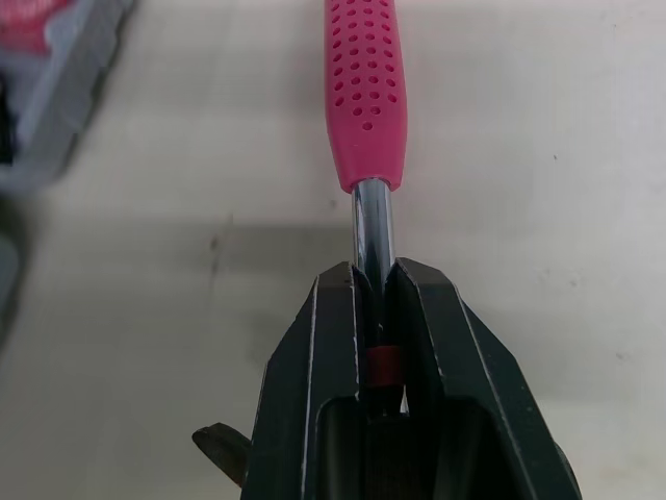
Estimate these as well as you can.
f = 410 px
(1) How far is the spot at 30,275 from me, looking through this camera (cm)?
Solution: 13 cm
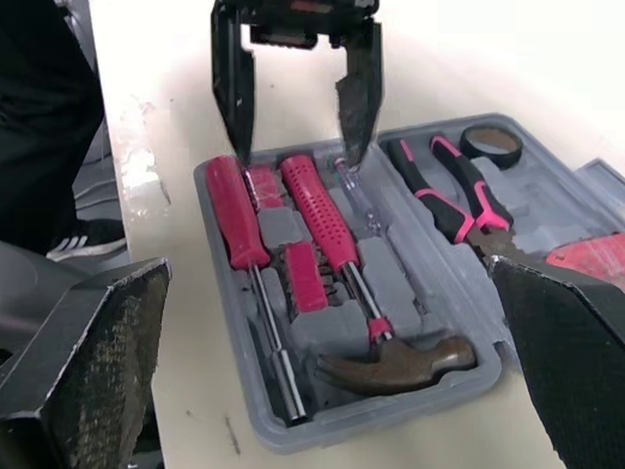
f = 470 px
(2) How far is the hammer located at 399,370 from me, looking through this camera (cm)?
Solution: 21 cm
